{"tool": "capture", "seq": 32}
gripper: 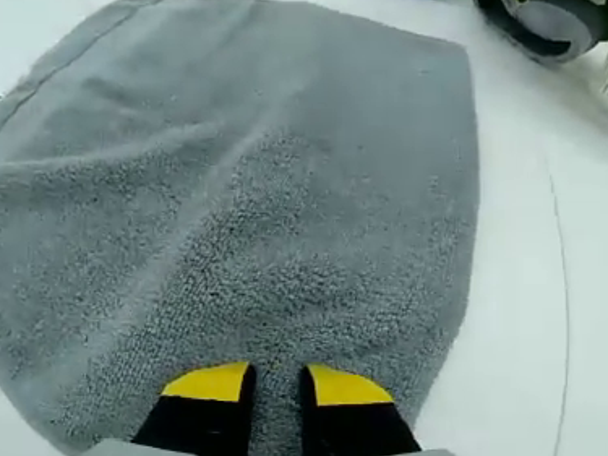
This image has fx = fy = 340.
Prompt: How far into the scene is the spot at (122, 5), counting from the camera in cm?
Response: 25.4

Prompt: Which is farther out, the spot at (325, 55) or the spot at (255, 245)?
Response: spot at (325, 55)

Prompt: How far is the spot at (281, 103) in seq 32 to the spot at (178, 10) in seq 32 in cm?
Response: 16.6

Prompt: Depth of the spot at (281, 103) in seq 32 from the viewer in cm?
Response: 17.8

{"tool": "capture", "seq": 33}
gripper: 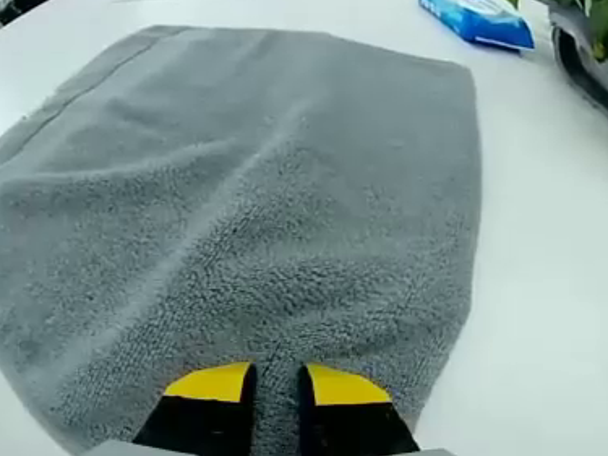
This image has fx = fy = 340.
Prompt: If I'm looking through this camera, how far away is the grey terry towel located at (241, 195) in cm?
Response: 14.6

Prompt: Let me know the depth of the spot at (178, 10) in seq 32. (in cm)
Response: 24.0

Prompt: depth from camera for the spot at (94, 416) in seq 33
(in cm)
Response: 9.3

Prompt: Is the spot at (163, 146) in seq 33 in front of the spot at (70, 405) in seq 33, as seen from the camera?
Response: no

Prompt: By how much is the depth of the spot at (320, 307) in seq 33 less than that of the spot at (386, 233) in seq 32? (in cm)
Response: 2.2

